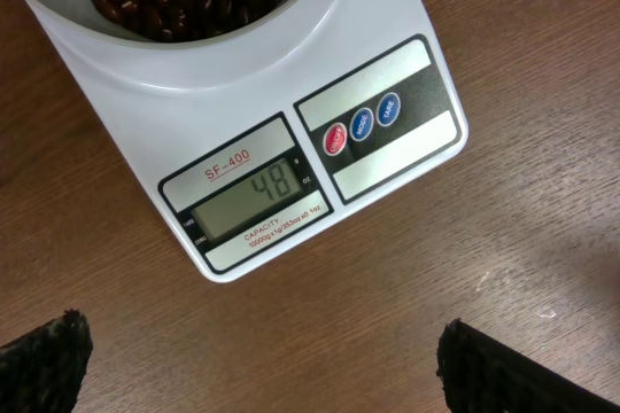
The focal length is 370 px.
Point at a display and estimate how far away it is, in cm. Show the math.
Location: (269, 187)
Opposite edges: (201, 225), (294, 173)
Size in pixels = √((294 − 201)² + (225 − 173)²) = 107 px
Actual size ≈ 5.2 cm
Depth = focal length × actual size ÷ size in pixels = 370 × 5.2 ÷ 107 = 18.0 cm
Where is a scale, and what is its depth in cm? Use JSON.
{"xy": [274, 121], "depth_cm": 17.2}
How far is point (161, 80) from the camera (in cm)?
15.4
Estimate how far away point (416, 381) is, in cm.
22.2
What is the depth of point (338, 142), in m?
0.179
